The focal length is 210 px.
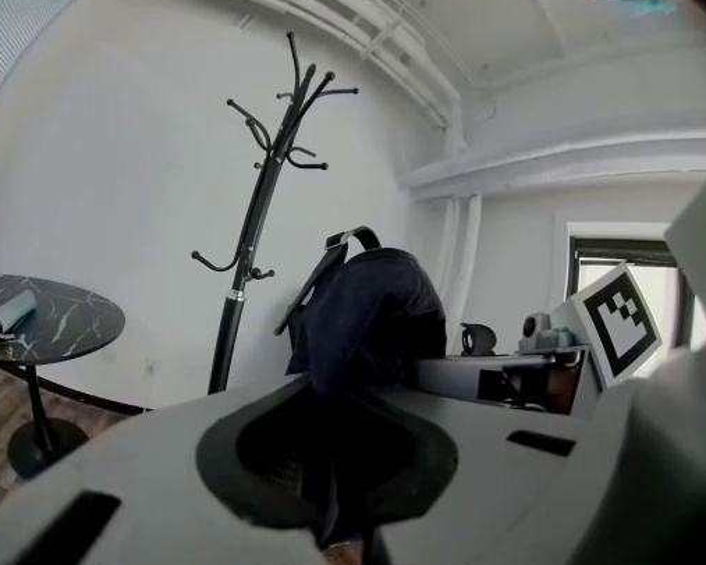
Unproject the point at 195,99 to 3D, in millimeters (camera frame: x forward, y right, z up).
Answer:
(720, -834, 1027)

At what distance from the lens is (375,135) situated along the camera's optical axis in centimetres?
146.5

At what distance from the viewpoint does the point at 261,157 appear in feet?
3.293

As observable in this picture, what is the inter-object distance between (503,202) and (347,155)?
1.218m

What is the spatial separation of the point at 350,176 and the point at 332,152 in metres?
0.205

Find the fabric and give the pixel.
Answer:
(359, 322)

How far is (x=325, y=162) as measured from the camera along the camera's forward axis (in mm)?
1245

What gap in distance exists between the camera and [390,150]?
1576 millimetres

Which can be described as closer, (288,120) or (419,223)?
(288,120)

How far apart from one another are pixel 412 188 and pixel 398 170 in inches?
8.30

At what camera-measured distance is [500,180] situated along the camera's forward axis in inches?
47.88

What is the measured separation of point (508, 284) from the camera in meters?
1.311

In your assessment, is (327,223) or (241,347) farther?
(327,223)

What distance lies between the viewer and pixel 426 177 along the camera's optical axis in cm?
153.2

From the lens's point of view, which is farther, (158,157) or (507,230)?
(507,230)

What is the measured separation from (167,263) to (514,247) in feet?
6.964

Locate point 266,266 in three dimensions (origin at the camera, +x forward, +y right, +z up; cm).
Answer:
(110.2, -47.9, 8.8)

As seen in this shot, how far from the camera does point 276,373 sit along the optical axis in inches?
46.98
